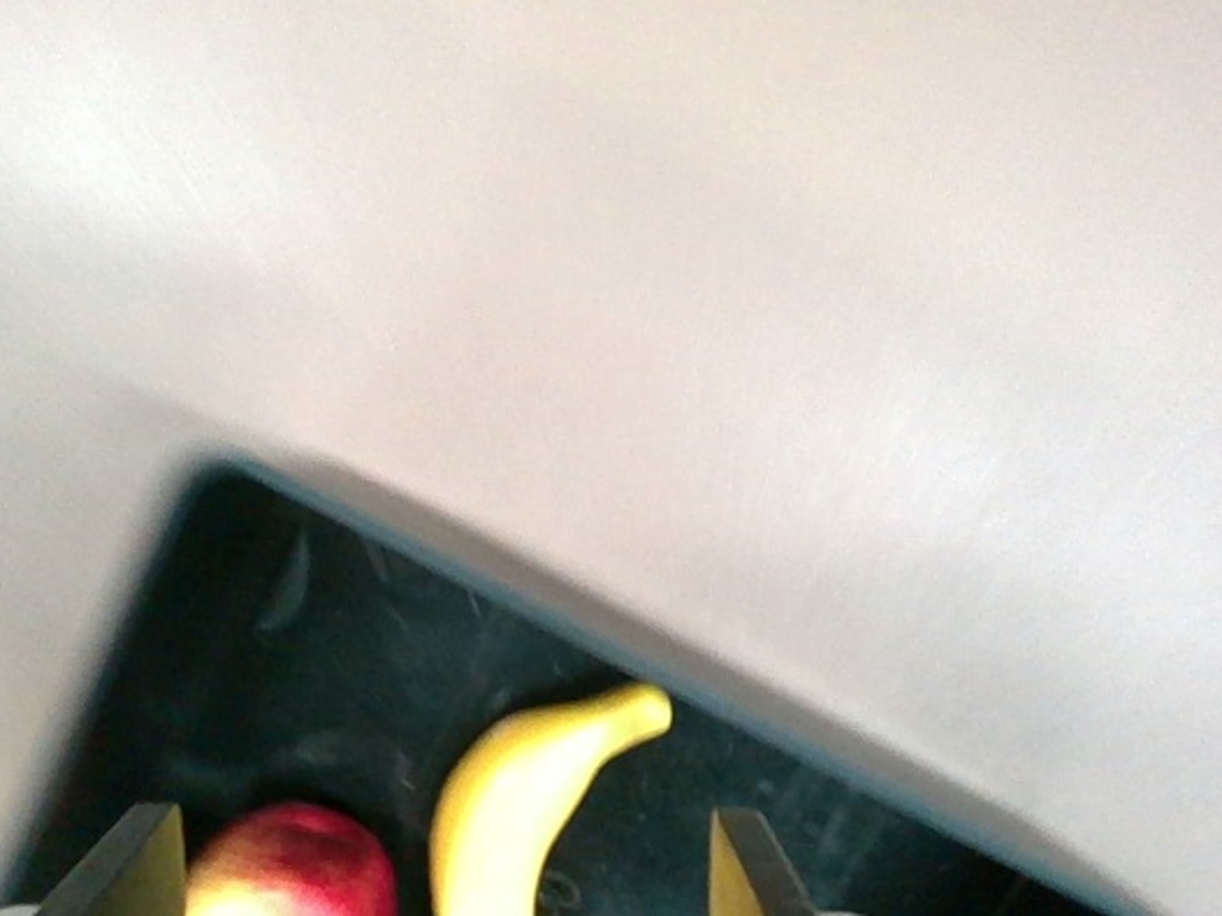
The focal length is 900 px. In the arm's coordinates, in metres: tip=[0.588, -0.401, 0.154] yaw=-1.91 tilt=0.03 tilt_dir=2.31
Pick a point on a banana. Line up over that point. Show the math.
Banana: at (508, 880)
Going straight down, the gripper lands at: (481, 646)
Error right in the image ~ 0.009 m
Error up in the image ~ -0.068 m
Image right, in the arm's axes = (cos(yaw), sin(yaw)) = (cos(-1.91), sin(-1.91)) = (-0.333, -0.943)
Image up, in the arm's axes = (-sin(yaw), cos(yaw)) = (0.943, -0.333)
Move = error right * image right + error up * image up = 0.009 * (-0.333, -0.943) + (-0.068) * (0.943, -0.333) = (-0.067, 0.014) m
Target = tip + move = (0.588, -0.401) + (-0.067, 0.014) = (0.521, -0.387) m
Length of the move = sqrt((-0.067)**2 + 0.014**2) = 0.068 m
Lined up to begin with (within 0.02 m)? 0.068 >= 0.02, so no
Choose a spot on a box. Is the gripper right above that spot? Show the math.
Box: at (288, 624)
Going straight down, the gripper lands at: (481, 646)
Error right in the image ~ -0.067 m
Error up in the image ~ 0.008 m
Image right, in the arm's axes = (cos(yaw), sin(yaw)) = (cos(-1.91), sin(-1.91)) = (-0.333, -0.943)
Image up, in the arm's axes = (-sin(yaw), cos(yaw)) = (0.943, -0.333)
Move = error right * image right + error up * image up = -0.067 * (-0.333, -0.943) + 0.008 * (0.943, -0.333) = (0.030, 0.061) m
Target = tip + move = (0.588, -0.401) + (0.030, 0.061) = (0.618, -0.340) m
Length of the move = sqrt(0.030**2 + 0.061**2) = 0.068 m
Lined up (within 0.02 m)? 0.068 >= 0.02, so no
